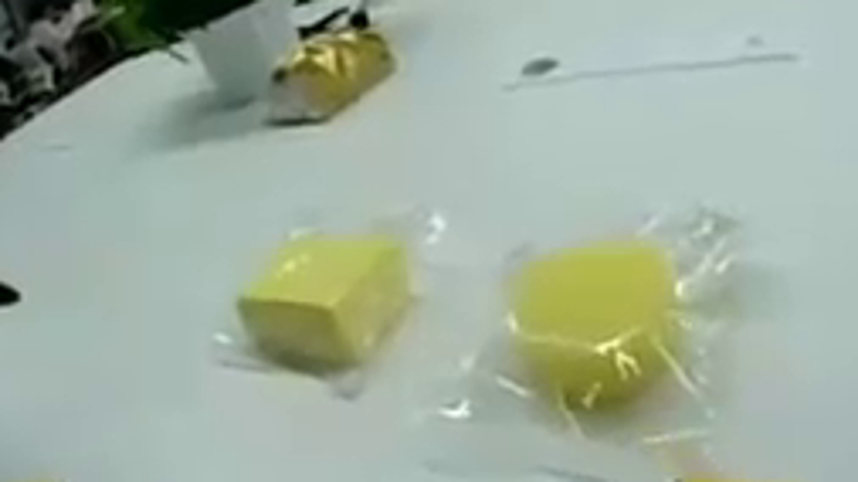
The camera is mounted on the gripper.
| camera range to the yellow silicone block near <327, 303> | 38.2 centimetres |
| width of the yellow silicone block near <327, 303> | 10.1 centimetres |
